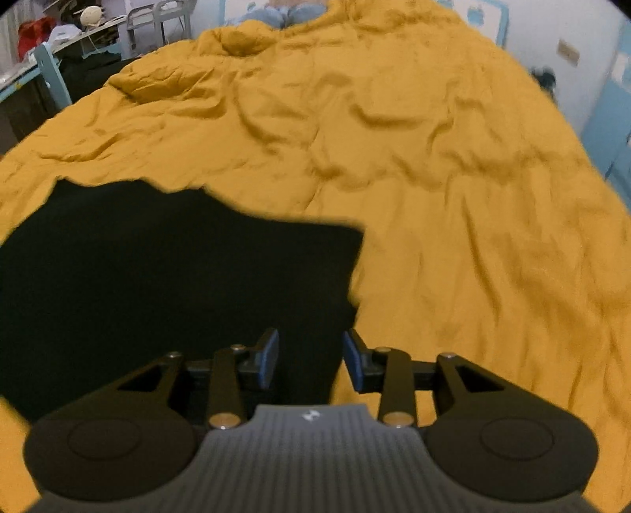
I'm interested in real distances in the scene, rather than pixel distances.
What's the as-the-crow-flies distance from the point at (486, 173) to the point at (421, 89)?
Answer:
Somewhere around 19.0 centimetres.
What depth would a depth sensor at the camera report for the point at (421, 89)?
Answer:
I'd estimate 39.9 centimetres.
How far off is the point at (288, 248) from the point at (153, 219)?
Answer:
Best guess: 16.5 centimetres.
